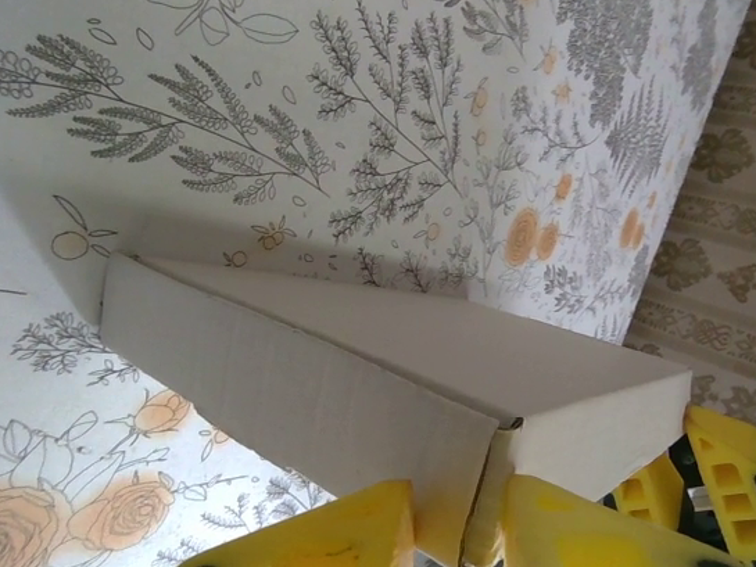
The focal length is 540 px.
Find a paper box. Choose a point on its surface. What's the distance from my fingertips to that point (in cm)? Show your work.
Where the fingertips would meet: pixel (456, 504), depth ≈ 9.4 cm
Paper box: pixel (355, 386), depth ≈ 10.6 cm
Ahead = object depth − fingertip depth = 10.6 − 9.4 = 1.2 cm
Right of the fingertips ≈ -1.9 cm
Down from the fingertips ≈ -1.9 cm
Straight-line distance = √(ahead² + right² + down²) = √(1.2² + (-1.9)² + (-1.9)²) = 2.9 cm
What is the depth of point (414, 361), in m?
0.110
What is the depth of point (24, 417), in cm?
14.9
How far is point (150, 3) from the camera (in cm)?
13.9
